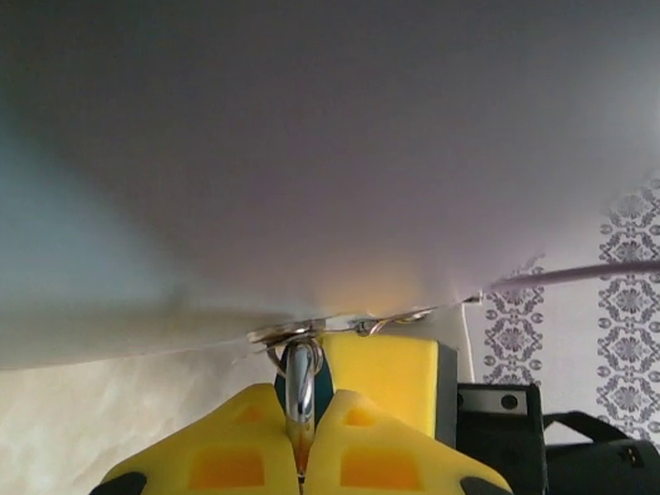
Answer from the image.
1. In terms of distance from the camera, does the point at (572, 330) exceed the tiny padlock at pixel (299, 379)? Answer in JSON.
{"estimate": true}
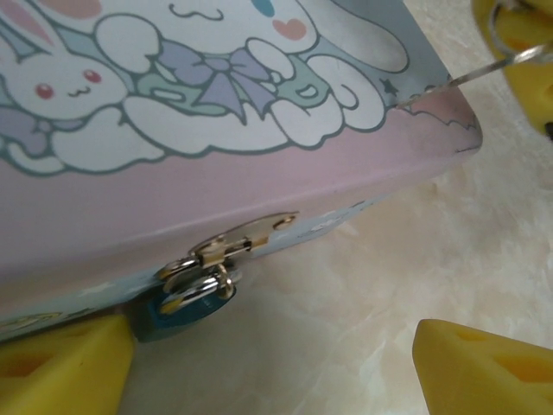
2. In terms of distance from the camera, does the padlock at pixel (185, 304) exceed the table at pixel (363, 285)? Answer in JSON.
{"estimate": false}
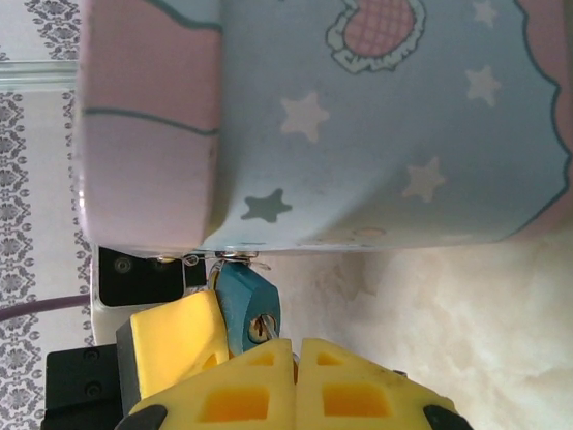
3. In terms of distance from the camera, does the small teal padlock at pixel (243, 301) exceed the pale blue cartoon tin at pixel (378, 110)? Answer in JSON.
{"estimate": true}
